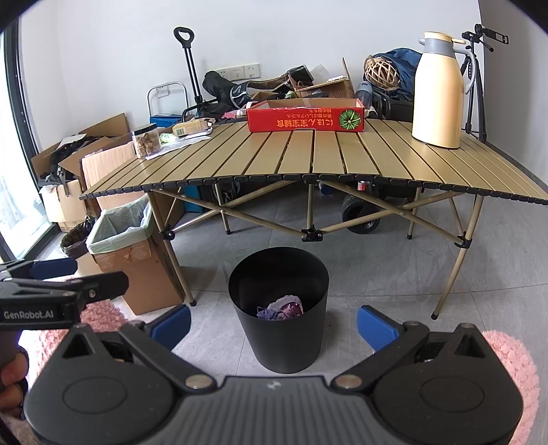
- Pick the nearer of the black bin seen at (278, 308) and the point at (343, 75). Format: JSON
- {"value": "black bin seen at (278, 308)"}
- From where this photo was taken, how far away is the point at (281, 290), in meters? Format: JSON
- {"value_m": 0.708}
- I'm trying to figure out how much farther back the point at (260, 97) is than the point at (269, 297). Any idea, in meters? Format: JSON
- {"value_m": 0.388}
